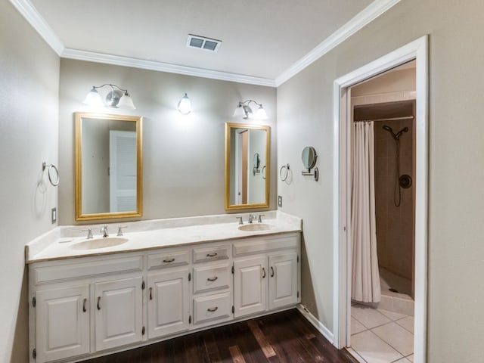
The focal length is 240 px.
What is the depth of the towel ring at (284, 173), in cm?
274.0
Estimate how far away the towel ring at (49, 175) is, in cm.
195.2
